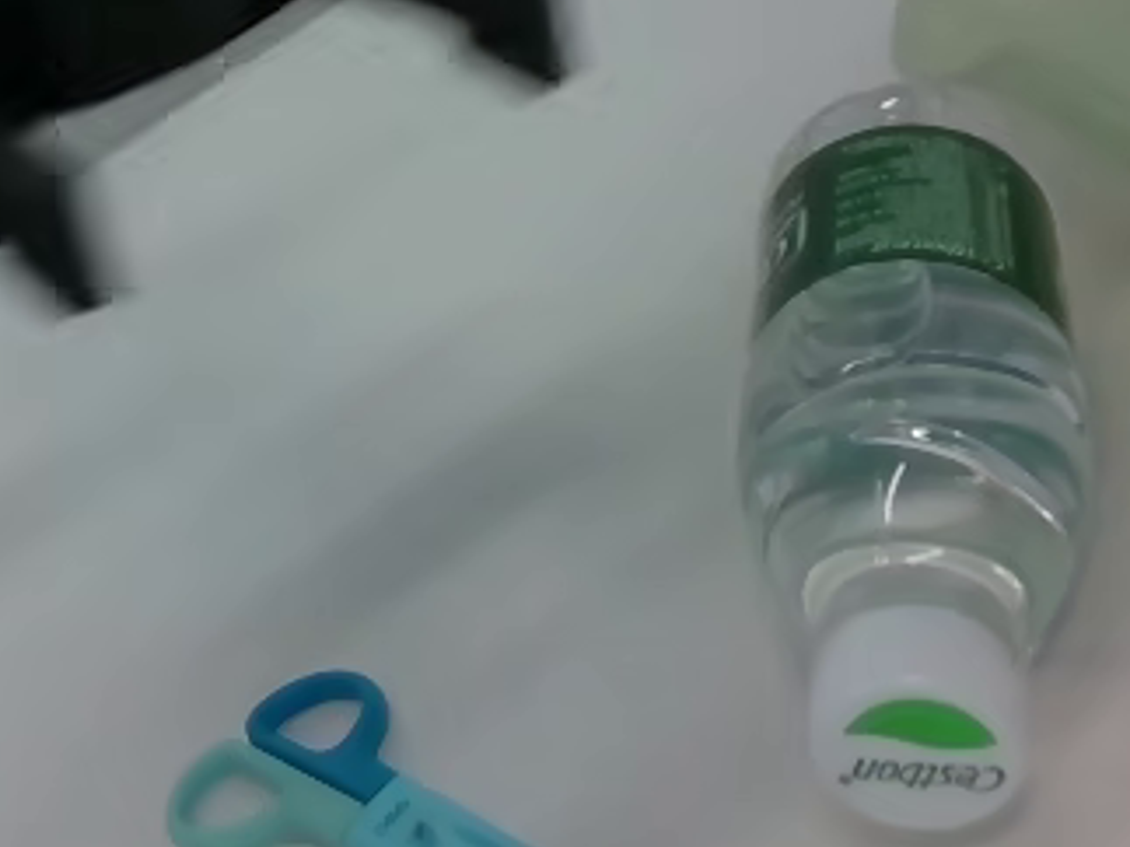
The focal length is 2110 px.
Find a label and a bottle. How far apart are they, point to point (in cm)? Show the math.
Label: pixel (890, 194), depth ≈ 40.3 cm
Bottle: pixel (914, 439), depth ≈ 34.7 cm
Difference across the image ≈ 4.3 cm
Depth difference = 40.3 - 34.7 = 5.6 cm
Distance = √(difference across the image² + depth difference²) = √(4.3² + 5.6²) = 7.1 cm
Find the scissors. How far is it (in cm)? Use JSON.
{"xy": [337, 799], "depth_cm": 41.5}
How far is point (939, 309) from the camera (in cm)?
37.1
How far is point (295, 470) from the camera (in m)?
0.555
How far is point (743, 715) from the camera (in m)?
0.390
